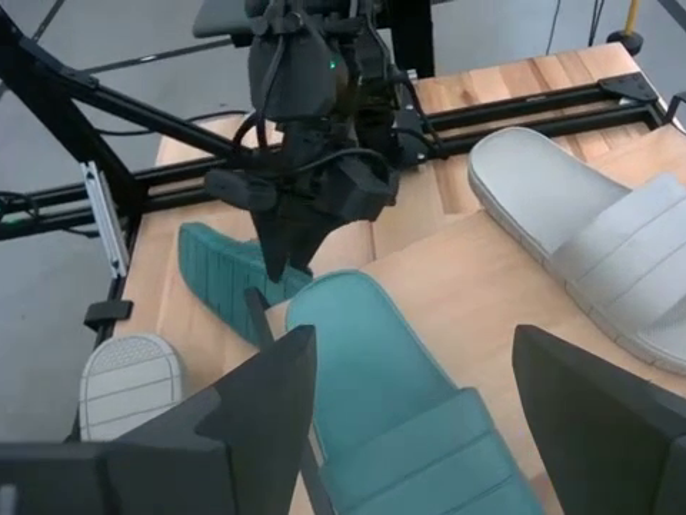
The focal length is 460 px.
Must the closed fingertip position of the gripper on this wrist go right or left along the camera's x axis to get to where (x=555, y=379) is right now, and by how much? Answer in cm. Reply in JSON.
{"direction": "right", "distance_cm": 2.1}

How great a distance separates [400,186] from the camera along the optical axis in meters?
0.62

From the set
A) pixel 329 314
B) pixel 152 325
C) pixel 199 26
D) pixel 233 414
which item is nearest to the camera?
pixel 233 414

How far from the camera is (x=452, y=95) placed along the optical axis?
0.71 meters

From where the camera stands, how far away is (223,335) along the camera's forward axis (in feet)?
1.81

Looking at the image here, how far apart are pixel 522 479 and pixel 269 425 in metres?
0.21

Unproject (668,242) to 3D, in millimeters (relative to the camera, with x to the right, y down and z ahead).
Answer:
(207, -10, 278)

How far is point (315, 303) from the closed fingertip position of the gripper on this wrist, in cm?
23.5

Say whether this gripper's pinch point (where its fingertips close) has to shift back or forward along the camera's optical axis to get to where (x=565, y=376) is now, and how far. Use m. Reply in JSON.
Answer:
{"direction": "back", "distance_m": 0.028}

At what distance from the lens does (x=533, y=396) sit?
3.67 inches

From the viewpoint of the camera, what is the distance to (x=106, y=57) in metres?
2.90

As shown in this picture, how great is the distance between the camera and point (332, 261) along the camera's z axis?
57.5cm

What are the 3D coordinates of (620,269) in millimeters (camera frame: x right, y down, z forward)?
(177, 8, 282)

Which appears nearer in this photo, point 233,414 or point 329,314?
point 233,414

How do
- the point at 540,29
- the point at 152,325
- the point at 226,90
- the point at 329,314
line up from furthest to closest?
the point at 226,90
the point at 540,29
the point at 152,325
the point at 329,314

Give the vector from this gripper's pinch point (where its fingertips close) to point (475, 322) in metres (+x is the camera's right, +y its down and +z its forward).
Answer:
(0.079, 0.029, 0.229)

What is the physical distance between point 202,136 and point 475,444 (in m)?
0.51

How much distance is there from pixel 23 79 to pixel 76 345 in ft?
4.56

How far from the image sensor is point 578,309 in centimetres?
32.4

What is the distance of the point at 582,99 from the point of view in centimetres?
62.8

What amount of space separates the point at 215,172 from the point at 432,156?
1.187ft

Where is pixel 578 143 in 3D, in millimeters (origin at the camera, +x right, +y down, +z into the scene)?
(316, -153, 600)

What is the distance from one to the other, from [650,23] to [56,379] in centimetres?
285.4

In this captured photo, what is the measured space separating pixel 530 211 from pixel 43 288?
2.01 m

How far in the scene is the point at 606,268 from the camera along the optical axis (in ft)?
0.94

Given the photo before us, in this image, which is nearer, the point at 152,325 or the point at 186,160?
the point at 152,325

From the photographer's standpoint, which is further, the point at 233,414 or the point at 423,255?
the point at 423,255
